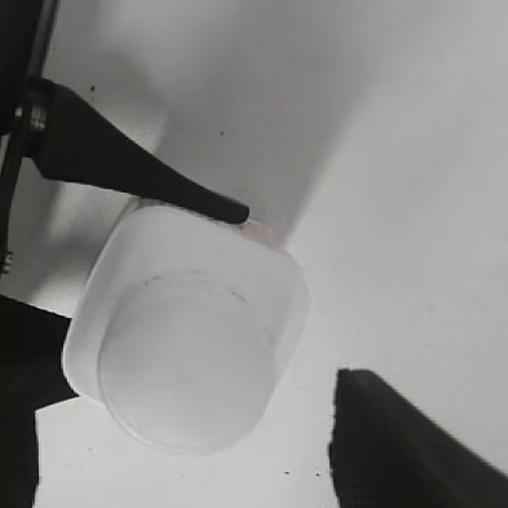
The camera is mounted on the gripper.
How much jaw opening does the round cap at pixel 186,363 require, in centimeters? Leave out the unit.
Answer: 3.8
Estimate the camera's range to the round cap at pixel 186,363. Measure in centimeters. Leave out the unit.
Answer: 13.5
